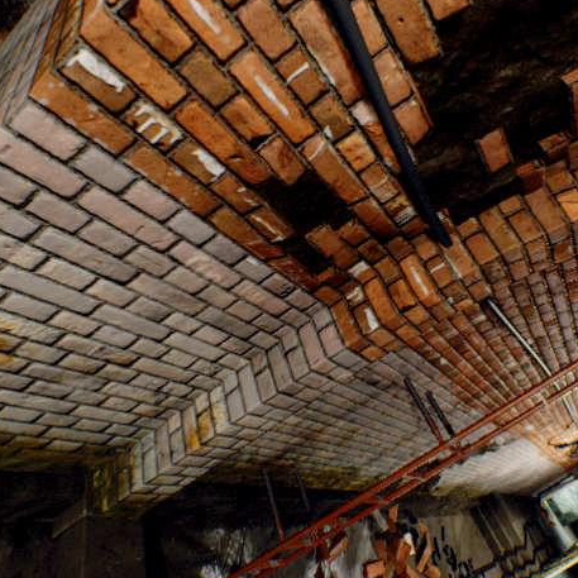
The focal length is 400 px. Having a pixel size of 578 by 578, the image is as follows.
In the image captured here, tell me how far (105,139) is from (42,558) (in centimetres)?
217

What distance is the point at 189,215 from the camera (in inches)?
49.7

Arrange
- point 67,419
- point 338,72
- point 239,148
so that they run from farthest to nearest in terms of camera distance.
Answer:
point 67,419
point 239,148
point 338,72

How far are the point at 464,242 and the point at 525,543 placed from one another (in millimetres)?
9132

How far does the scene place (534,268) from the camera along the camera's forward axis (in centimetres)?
159

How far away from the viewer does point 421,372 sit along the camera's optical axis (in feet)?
9.09

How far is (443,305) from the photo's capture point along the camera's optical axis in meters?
1.68

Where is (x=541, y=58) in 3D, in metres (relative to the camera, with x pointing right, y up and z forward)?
(0.72, 0.65, 1.03)

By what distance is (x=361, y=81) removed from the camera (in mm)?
1036

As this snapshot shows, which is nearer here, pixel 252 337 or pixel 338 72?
pixel 338 72

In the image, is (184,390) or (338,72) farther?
(184,390)

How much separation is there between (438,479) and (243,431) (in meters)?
4.38

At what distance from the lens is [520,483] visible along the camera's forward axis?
30.7ft

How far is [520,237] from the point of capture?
1444 mm

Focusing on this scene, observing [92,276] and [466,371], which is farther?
[466,371]

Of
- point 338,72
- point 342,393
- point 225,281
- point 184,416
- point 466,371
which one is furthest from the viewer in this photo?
point 466,371

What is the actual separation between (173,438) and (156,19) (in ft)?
5.98

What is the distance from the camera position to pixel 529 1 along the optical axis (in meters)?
0.90

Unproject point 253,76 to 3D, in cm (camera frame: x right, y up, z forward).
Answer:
(-9, 54, 97)

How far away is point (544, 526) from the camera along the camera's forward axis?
1104cm

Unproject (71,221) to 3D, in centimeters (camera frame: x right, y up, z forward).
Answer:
(-61, 20, 117)

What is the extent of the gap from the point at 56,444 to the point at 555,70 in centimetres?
245

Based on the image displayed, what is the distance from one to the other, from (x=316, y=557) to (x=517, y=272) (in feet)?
11.5
